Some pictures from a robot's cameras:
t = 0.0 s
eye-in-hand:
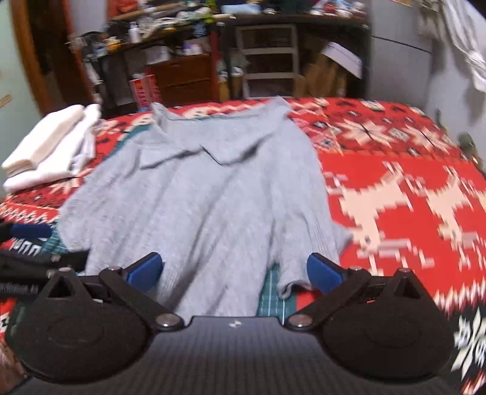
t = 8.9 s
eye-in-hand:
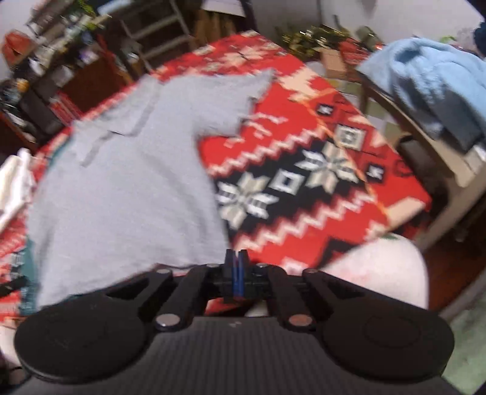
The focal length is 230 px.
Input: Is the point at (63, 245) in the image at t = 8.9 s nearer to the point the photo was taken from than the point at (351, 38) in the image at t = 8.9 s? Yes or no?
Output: yes
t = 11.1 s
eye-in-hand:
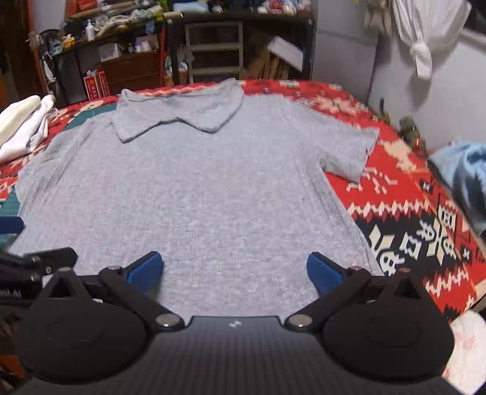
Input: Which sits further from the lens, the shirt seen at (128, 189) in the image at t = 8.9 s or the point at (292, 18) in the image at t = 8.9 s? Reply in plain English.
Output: Comparing how far the point at (292, 18) in the image at t = 8.9 s and the shirt seen at (128, 189) in the image at t = 8.9 s are from the camera, the farther is the point at (292, 18) in the image at t = 8.9 s.
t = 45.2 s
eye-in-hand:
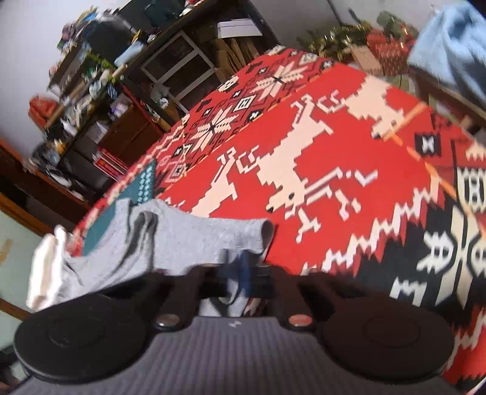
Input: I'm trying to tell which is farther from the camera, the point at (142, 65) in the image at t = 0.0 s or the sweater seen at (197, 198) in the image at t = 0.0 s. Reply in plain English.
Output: Comparing how far the point at (142, 65) in the image at t = 0.0 s and the sweater seen at (197, 198) in the image at t = 0.0 s are from the camera, the farther is the point at (142, 65) in the image at t = 0.0 s.
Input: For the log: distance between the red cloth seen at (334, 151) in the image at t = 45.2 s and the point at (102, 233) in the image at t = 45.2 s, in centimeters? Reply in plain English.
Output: The distance from the red cloth seen at (334, 151) in the image at t = 45.2 s to the point at (102, 233) in the image at t = 45.2 s is 44.6 centimetres.
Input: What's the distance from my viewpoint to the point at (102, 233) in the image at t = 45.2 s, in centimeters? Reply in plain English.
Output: The estimated depth of the point at (102, 233) in the image at t = 45.2 s from the camera is 41.2 centimetres.
